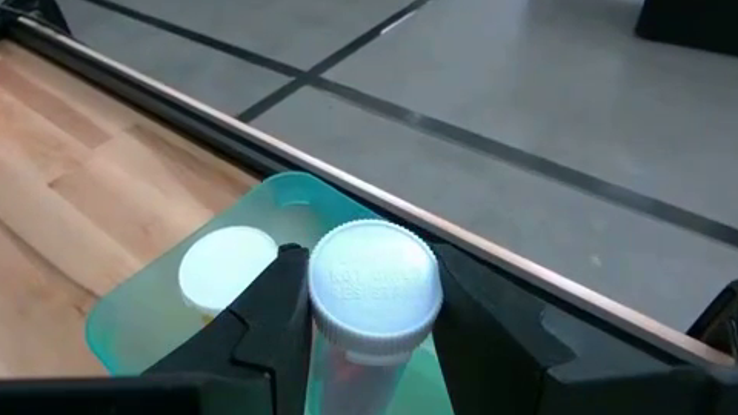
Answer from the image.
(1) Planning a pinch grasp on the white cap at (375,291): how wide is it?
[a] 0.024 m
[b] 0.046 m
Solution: [a]
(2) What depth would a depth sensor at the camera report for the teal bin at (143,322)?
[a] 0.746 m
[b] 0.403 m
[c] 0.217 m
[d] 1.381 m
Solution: [c]
